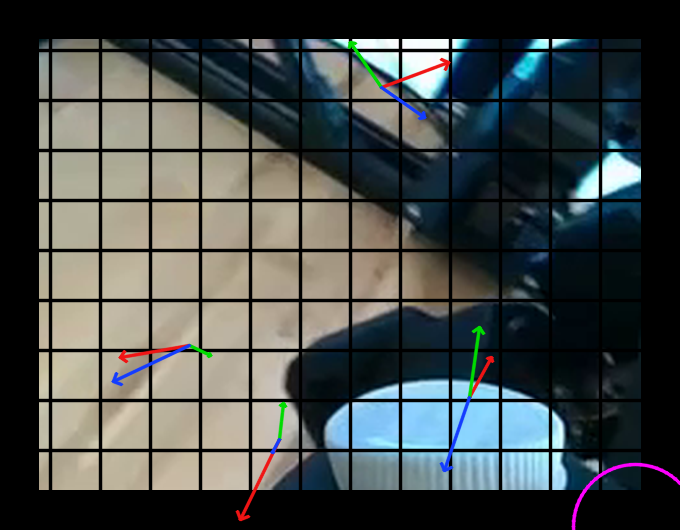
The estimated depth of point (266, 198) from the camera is 63.0 cm.
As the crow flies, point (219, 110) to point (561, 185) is 27.3 cm.
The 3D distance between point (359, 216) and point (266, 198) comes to 7.6 cm.
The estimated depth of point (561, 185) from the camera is 63.4 cm.
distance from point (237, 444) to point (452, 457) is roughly 40.0 cm
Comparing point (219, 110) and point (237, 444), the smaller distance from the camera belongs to point (237, 444).
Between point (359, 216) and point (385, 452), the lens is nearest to point (385, 452).
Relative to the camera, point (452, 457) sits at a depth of 8.3 cm.
